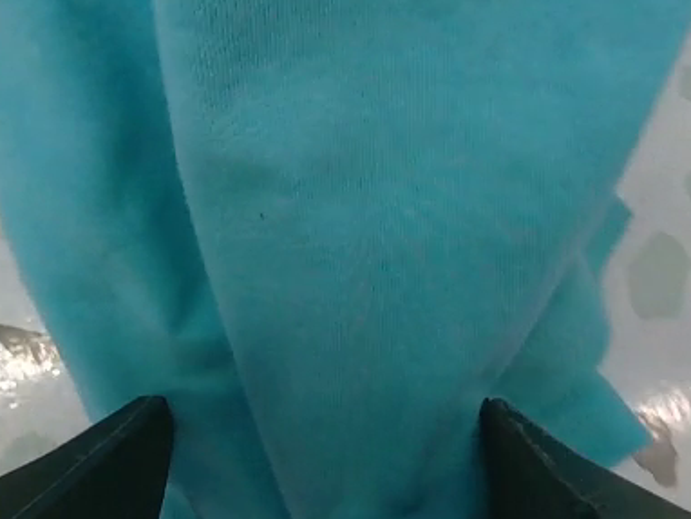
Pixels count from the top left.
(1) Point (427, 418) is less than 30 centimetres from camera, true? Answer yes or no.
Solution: yes
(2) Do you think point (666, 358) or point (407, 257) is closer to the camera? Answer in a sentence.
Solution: I'd say point (407, 257).
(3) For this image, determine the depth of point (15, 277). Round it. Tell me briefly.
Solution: Estimated at 16 centimetres.
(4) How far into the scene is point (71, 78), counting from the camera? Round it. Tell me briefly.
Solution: Roughly 14 centimetres.
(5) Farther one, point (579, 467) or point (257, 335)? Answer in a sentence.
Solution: I'd go with point (257, 335).
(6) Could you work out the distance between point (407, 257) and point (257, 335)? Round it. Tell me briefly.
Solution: Approximately 3 centimetres.
